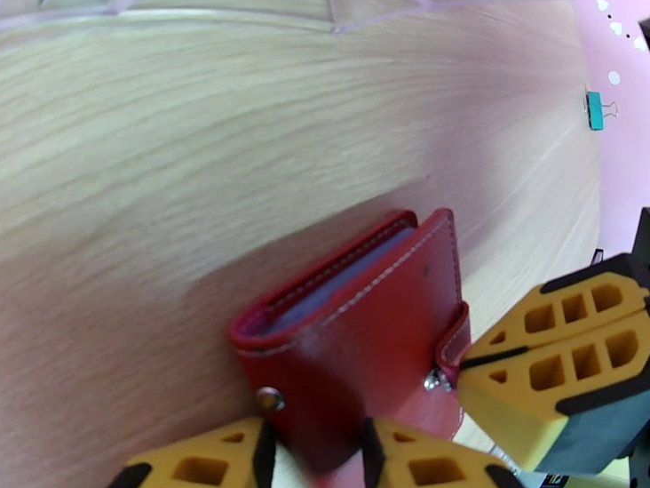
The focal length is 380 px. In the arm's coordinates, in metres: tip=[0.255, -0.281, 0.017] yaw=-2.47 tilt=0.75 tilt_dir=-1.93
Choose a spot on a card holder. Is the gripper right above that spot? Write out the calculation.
Card holder: pixel (342, 344)
Where the gripper would land: (320, 430)
Offset right in the image ~ 0.001 m
Offset up in the image ~ 0.027 m
Image right, in the arm's axes = (cos(yaw), sin(yaw)) = (cos(-2.47), sin(-2.47)) = (-0.783, -0.622)
Image up, in the arm's axes = (-sin(yaw), cos(yaw)) = (0.622, -0.783)
Move = offset right * image right + offset up * image up = 0.001 * (-0.783, -0.622) + 0.027 * (0.622, -0.783) = (0.016, -0.022) m
Target = tip + move = (0.255, -0.281) + (0.016, -0.022) = (0.271, -0.303) m
Length of the move = sqrt(0.016**2 + (-0.022)**2) = 0.027 m
Lined up (within 0.02 m)? 0.027 >= 0.02, so no
